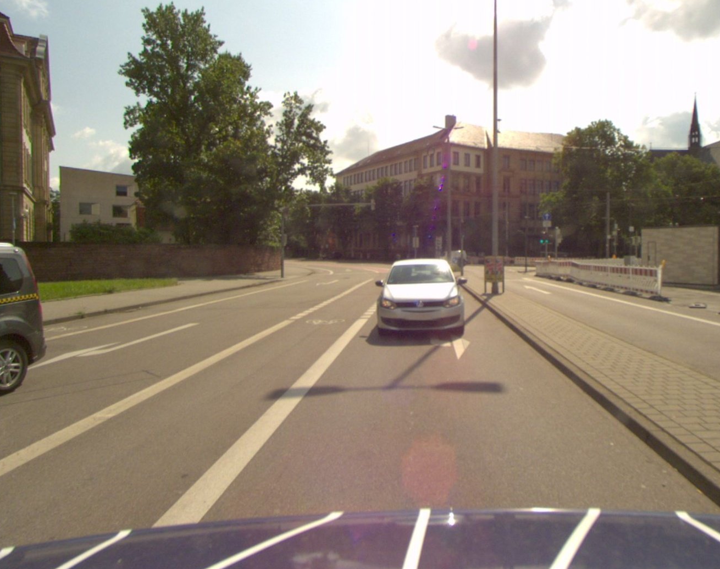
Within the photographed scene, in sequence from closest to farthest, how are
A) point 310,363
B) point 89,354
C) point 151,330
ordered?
point 310,363
point 89,354
point 151,330

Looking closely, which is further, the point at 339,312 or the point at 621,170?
the point at 621,170

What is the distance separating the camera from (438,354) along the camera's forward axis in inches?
325

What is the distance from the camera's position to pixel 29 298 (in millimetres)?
7135

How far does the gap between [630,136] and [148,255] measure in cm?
6307

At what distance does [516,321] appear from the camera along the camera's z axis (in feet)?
34.5

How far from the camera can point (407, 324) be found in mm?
8945

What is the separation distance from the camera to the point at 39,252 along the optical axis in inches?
1163

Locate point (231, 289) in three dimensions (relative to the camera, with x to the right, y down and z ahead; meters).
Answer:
(-5.98, 0.17, 25.41)

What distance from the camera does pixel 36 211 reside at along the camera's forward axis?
49.5 metres

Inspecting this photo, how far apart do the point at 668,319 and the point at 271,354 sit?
31.8ft

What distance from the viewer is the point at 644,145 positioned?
6419 centimetres

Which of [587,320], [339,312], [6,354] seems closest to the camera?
[6,354]

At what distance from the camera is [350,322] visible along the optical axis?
12.7 m

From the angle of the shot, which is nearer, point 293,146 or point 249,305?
point 249,305

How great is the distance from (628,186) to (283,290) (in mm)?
62193

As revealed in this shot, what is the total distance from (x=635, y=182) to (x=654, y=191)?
2.97m

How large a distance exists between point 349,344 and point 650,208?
221ft

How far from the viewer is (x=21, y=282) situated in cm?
691

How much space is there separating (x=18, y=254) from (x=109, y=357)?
23792mm

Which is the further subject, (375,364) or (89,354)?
(89,354)

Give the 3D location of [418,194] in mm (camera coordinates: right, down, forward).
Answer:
(9208, -13404, 73171)

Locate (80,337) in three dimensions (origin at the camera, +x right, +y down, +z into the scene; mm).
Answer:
(-5994, 1136, 12061)
